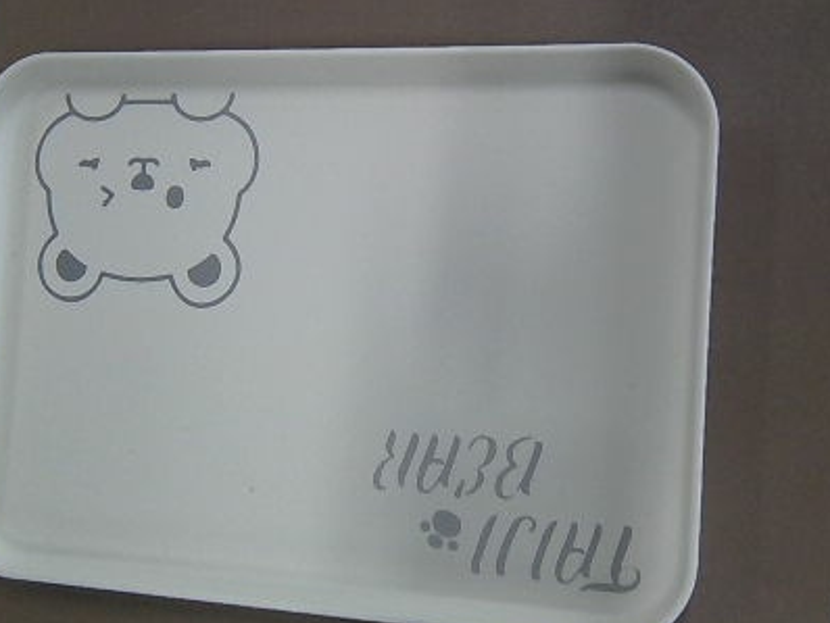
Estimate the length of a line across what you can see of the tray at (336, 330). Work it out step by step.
Real span ≈ 22.4 cm
Edges: (319, 613), (345, 51)
Span in the image = √((345 − 319)² + (613 − 51)²) = 563 px
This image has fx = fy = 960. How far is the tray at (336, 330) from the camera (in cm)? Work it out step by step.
Distance from the camera = focal length × real span / span in the image = 960 × 22.4 / 563 = 38.2 cm
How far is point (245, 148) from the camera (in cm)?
40.0
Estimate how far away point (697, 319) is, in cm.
35.5
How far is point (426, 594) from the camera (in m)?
0.372
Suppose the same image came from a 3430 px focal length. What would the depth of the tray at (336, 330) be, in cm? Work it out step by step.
Distance from the camera = focal length × real span / span in the image = 3430 × 22.4 / 563 = 136.5 cm
